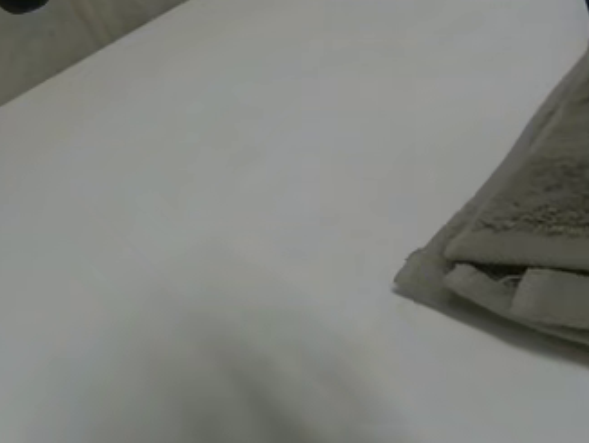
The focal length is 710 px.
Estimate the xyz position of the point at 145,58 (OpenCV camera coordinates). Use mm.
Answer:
(-136, -149, 641)

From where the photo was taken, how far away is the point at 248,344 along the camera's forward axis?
0.290m

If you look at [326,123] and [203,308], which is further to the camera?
[326,123]

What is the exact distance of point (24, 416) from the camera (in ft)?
0.994

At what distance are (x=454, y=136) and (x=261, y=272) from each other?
0.396 feet

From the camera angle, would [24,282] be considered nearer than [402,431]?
No

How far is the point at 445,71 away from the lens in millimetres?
414

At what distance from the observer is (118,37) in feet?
2.417

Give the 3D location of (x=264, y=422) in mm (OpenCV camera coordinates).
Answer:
(-11, 71, 257)

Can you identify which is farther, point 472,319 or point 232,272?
point 232,272

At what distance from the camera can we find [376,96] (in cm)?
42.0

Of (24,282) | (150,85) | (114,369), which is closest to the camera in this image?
(114,369)

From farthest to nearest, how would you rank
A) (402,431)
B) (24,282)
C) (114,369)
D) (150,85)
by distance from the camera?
(150,85), (24,282), (114,369), (402,431)

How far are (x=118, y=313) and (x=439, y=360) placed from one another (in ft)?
0.524

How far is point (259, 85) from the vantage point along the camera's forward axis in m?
0.493

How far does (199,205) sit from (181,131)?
10.4 centimetres

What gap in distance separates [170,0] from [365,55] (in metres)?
0.363

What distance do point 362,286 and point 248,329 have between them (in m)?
0.050

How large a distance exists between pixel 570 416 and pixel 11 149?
49.0cm

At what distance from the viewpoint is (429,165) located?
0.344m

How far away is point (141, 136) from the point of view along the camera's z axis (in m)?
0.496

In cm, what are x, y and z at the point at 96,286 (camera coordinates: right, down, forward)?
(-10.0, 3.3, 36.2)

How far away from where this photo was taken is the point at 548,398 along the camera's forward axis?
0.737ft
